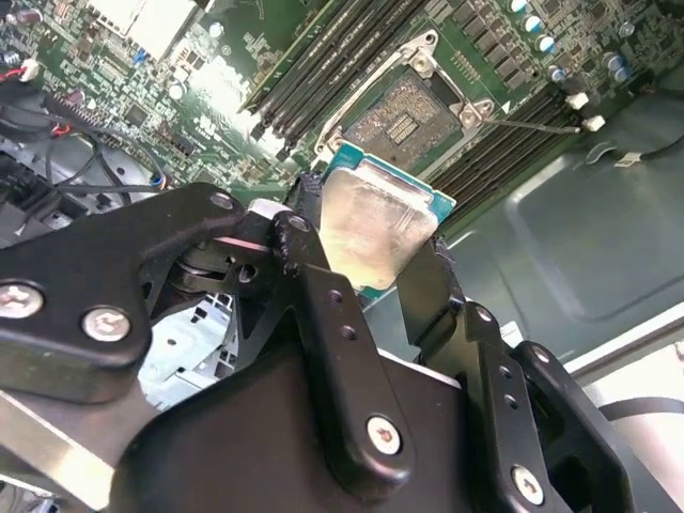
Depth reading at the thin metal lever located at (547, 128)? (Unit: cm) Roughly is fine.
roughly 27 centimetres
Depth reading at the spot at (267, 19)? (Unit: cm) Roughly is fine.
roughly 24 centimetres
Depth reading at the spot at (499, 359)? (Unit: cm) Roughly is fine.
roughly 10 centimetres
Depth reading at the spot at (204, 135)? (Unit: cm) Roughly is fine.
roughly 28 centimetres
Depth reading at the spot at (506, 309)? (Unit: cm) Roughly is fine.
roughly 24 centimetres
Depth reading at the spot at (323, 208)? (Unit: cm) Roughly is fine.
roughly 14 centimetres
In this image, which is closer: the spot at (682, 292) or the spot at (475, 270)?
the spot at (682, 292)
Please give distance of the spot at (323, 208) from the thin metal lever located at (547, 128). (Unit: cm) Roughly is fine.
roughly 20 centimetres
